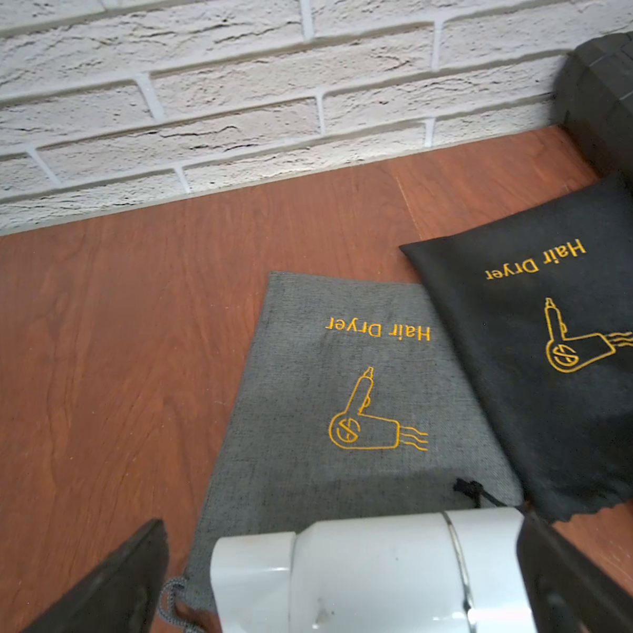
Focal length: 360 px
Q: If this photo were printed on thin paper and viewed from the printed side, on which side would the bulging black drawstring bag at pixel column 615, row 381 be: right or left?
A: right
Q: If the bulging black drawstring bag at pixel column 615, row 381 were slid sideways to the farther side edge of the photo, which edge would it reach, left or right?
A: left
